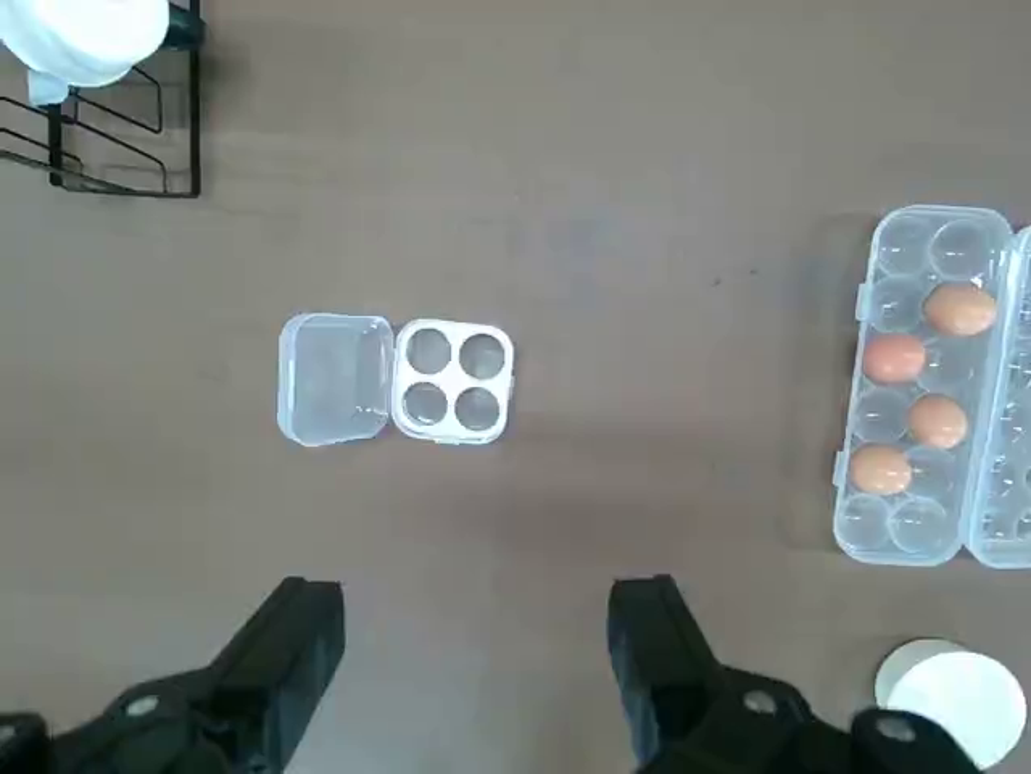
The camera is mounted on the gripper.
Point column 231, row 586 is 0 cm above the tabletop.
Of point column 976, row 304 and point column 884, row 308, point column 884, row 308 is lower.
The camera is 57 cm above the tabletop.
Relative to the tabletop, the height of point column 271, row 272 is 0 cm.
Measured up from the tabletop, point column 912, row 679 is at 4 cm.
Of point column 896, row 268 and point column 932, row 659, point column 932, row 659 is higher.
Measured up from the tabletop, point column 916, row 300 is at 2 cm.
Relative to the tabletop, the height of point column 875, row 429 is 2 cm.
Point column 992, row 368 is 3 cm above the tabletop.
